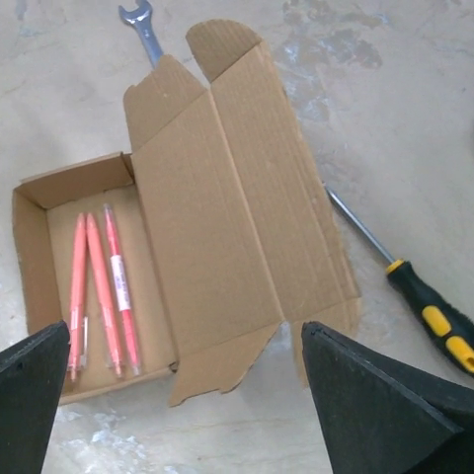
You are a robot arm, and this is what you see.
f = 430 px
What forward distance along the tool axis separates the fingertips from the screwdriver at pixel (x=455, y=335) in metres? About 0.080 meters, forward only.
How much space is there between your fingertips and the box at pixel (x=237, y=266) in metres? Looks like 0.128 meters.
Lateral shift needed to align the end effector with the screwdriver at pixel (x=455, y=335) in metres? For the screwdriver at pixel (x=455, y=335): 0.193 meters to the right.
